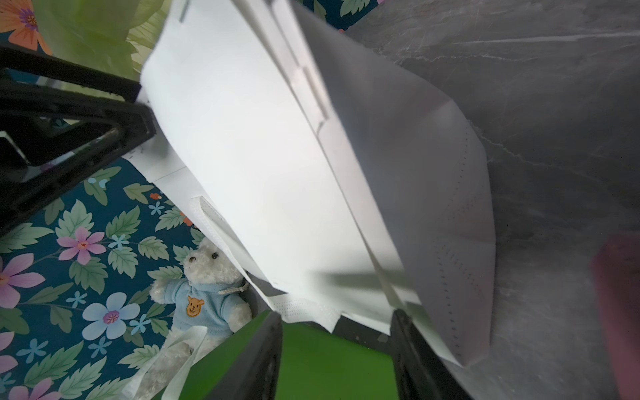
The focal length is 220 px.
What is the direct line distance between the point at 243,157 and the point at 518,382?
A) 24.8 cm
B) 17.3 cm
C) 12.1 cm

A

Range to the point at 536,282?
A) 3.2 cm
B) 10.0 cm
C) 17.7 cm
D) 5.6 cm

C

Depth to the point at 74,277, please.
A) 31.6 cm
B) 44.8 cm
C) 63.6 cm
D) 90.3 cm

B

For this image, determine the depth of the point at 248,135.
A) 2.2 cm
B) 3.4 cm
C) 7.6 cm
D) 5.1 cm

C

Which one's nearer, the point at 503,117 or the point at 518,382?
A) the point at 518,382
B) the point at 503,117

A

what is distance of the point at 253,182 to the camera
A) 41.0 cm
B) 19.3 cm
C) 9.1 cm

C

Depth estimate for the point at 243,157, please.
A) 5.8 cm
B) 8.5 cm

B

